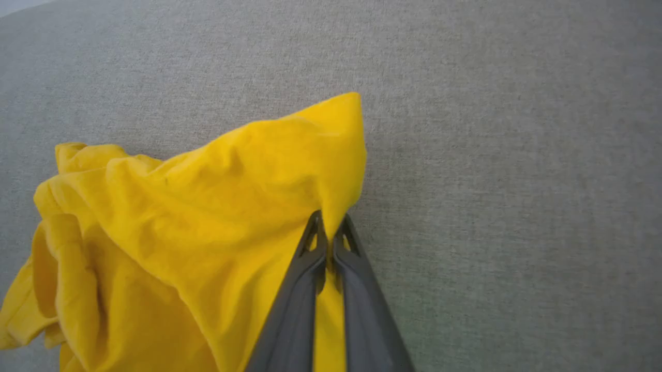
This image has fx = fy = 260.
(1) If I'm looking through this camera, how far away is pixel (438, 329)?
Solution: It's about 12.8 cm away.
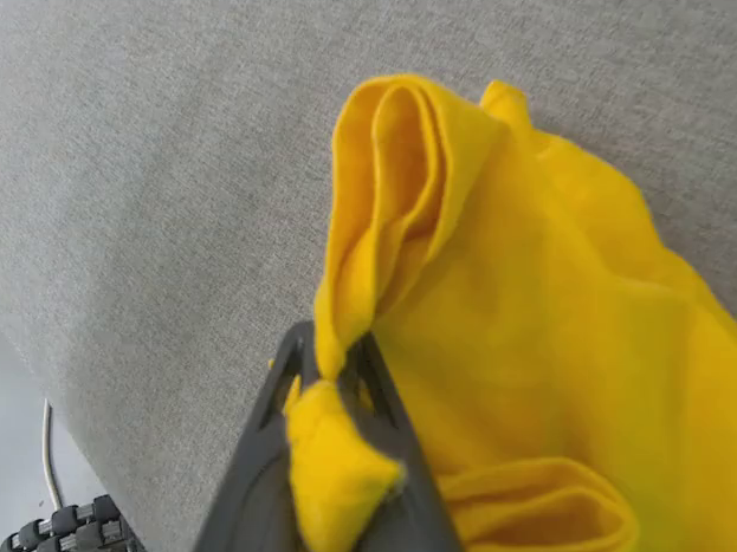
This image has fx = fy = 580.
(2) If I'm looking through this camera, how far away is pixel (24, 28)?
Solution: It's about 36.0 cm away.
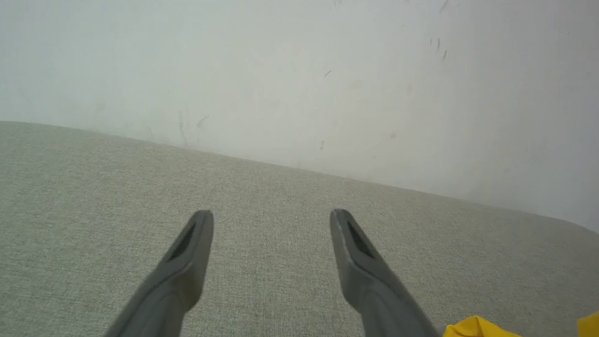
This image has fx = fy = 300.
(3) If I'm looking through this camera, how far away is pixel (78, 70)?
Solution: It's about 49.8 cm away.
